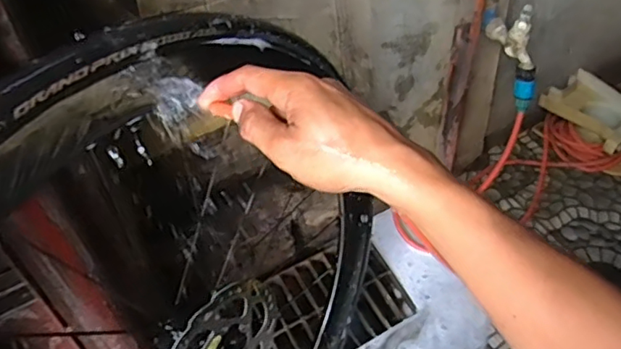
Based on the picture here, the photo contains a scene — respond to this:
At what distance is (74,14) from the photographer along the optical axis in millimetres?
697

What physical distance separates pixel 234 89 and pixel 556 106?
1.002 metres

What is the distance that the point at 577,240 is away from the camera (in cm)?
107.1

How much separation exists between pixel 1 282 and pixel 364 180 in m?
0.389

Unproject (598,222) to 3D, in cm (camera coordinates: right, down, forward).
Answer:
(59.8, 10.3, 109.6)

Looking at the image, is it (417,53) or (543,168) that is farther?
(543,168)

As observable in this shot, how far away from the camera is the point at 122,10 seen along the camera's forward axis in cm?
72.7

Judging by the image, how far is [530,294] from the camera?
35.4cm

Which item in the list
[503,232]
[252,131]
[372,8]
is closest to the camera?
[503,232]

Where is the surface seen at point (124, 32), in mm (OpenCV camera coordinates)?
(-137, -110, 453)

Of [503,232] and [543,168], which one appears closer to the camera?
[503,232]

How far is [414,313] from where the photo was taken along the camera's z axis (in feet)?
3.369

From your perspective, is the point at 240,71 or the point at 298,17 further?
the point at 298,17

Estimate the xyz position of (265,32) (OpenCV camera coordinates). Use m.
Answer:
(-0.042, -0.142, 0.566)

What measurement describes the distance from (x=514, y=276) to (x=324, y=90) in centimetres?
17.8

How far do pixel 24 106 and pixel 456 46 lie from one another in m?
0.643

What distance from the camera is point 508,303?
36.3 cm

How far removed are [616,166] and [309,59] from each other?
88.7cm

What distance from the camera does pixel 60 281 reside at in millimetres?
549

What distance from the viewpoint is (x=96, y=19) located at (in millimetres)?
715

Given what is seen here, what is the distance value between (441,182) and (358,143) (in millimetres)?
60

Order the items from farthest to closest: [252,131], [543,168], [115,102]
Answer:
[543,168] > [115,102] > [252,131]

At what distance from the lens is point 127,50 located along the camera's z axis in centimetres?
45.3
